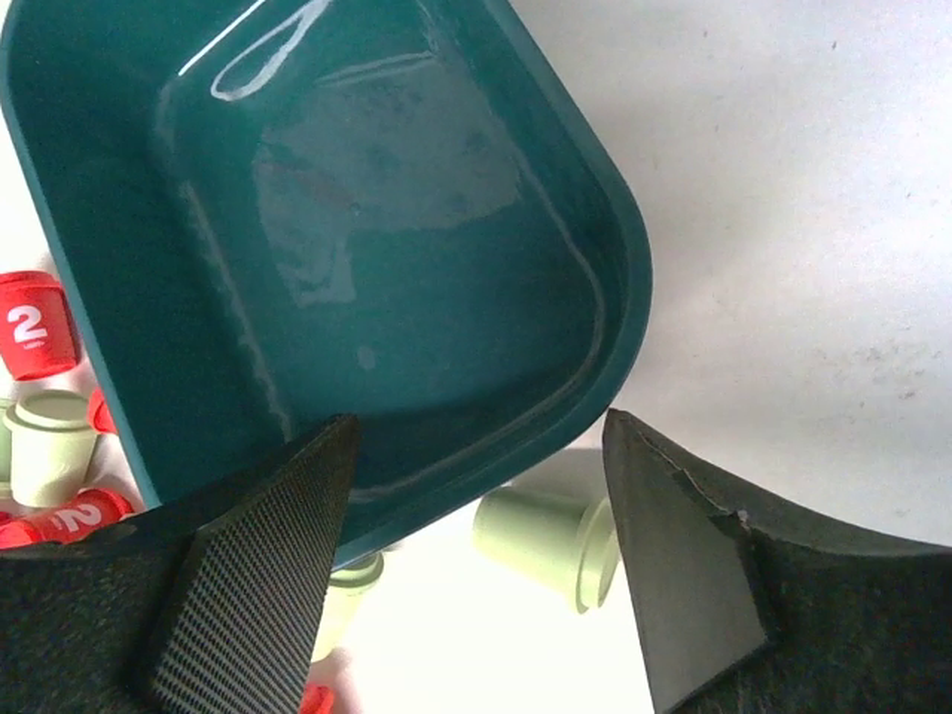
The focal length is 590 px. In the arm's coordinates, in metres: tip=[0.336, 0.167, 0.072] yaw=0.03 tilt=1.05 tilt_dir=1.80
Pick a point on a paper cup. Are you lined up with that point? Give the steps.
Paper cup: pixel (54, 439)
Going straight down, the gripper lands at: (516, 434)
Gap right in the image ≈ -0.192 m
Gap up in the image ≈ -0.002 m
Image right, in the arm's axes = (cos(yaw), sin(yaw)) = (cos(0.03), sin(0.03)) = (1.000, 0.030)
Image up, in the arm's axes = (-sin(yaw), cos(yaw)) = (-0.030, 1.000)
Move = gap right × image right + gap up × image up = -0.192 × (1.000, 0.030) + (-0.002) × (-0.030, 1.000) = (-0.192, -0.008) m
New position = tip + move = (0.336, 0.167) + (-0.192, -0.008) = (0.144, 0.159) m
Length of the move = √((-0.192)² + (-0.008)²) = 0.192 m
Lined up (within 0.02 m)? 0.192 ≥ 0.02, so no
